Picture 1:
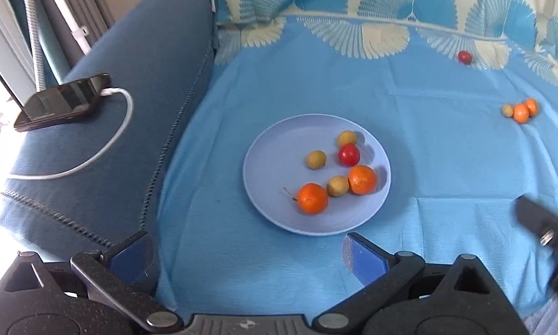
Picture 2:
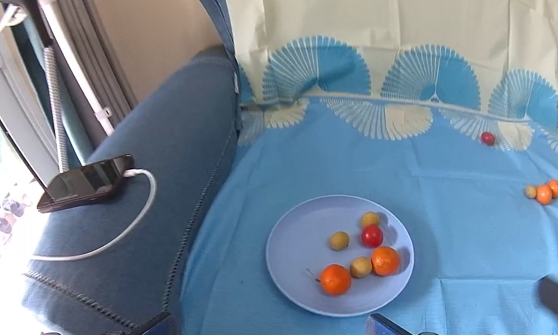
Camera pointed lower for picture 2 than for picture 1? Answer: no
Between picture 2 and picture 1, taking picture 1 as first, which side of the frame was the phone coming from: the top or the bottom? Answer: the top
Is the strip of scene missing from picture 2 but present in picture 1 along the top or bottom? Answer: bottom
